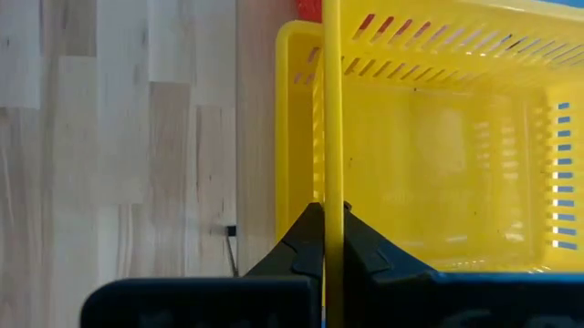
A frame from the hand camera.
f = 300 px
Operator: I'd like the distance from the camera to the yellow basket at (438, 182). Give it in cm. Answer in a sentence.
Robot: The yellow basket at (438, 182) lies at roughly 18.6 cm from the camera.
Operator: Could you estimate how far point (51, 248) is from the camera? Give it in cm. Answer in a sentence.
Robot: The camera is separated from point (51, 248) by 26.5 cm.
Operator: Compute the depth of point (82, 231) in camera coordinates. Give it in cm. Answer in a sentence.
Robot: From the lens, point (82, 231) is about 27.2 cm away.
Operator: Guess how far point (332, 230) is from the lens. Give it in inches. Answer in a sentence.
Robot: In camera coordinates, point (332, 230) has a depth of 3.3 in.
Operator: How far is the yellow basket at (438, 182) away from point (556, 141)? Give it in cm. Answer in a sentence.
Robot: In the real scene, the yellow basket at (438, 182) and point (556, 141) are separated by 9.0 cm, point to point.
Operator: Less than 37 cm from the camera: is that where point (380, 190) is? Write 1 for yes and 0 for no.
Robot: 1
